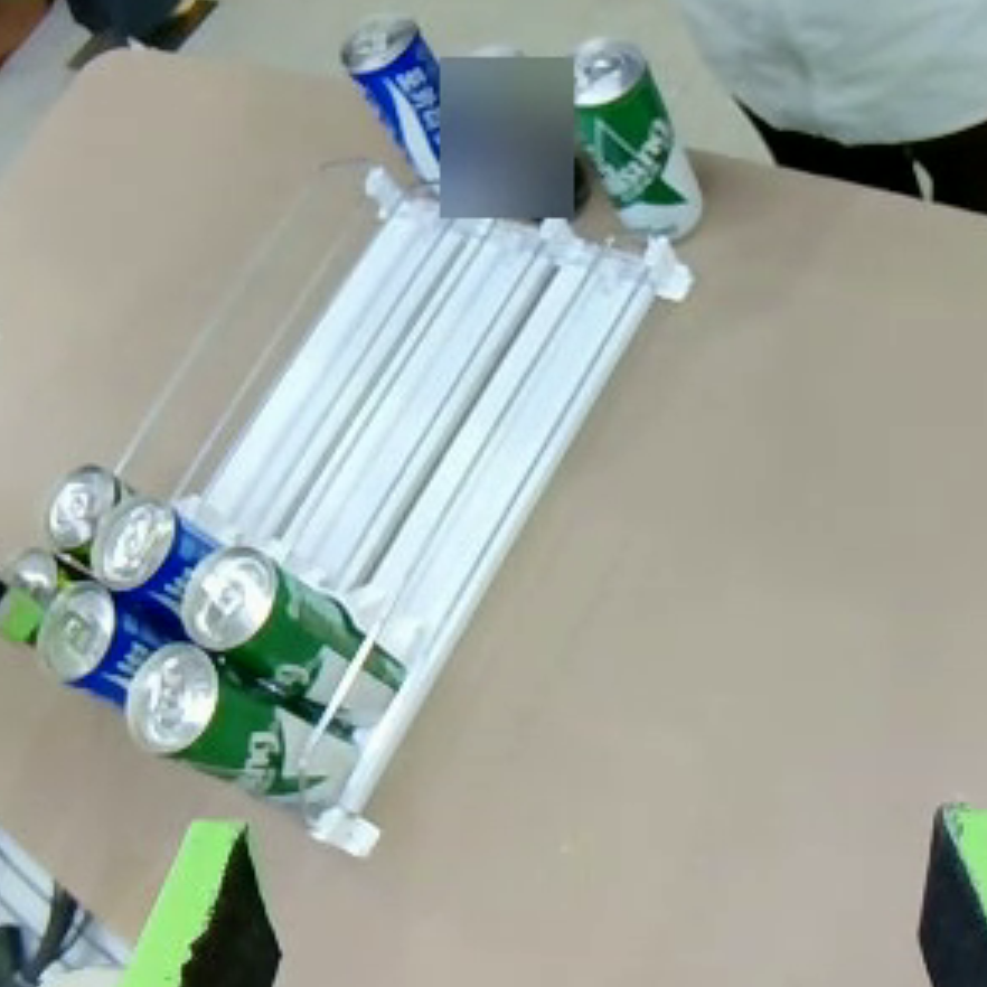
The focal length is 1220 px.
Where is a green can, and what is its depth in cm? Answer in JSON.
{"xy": [626, 125], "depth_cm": 64.6}
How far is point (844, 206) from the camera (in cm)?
70.5
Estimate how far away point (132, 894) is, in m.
0.644
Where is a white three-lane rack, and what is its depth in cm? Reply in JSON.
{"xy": [387, 458], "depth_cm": 71.7}
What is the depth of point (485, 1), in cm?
232.2
